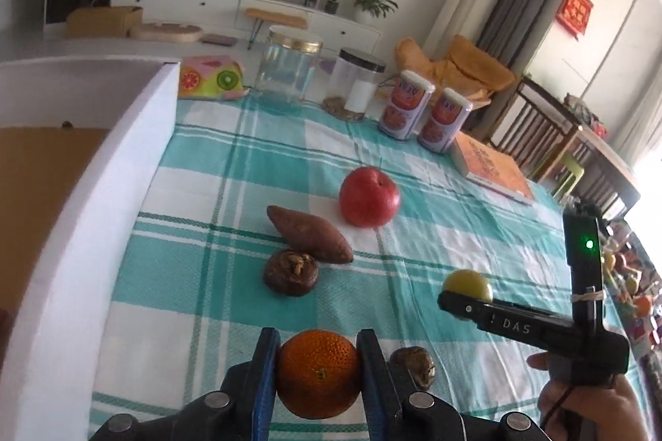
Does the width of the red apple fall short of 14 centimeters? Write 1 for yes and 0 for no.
1

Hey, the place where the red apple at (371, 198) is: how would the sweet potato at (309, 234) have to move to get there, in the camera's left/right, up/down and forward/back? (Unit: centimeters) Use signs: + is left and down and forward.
[-6.3, -4.0, 3.8]

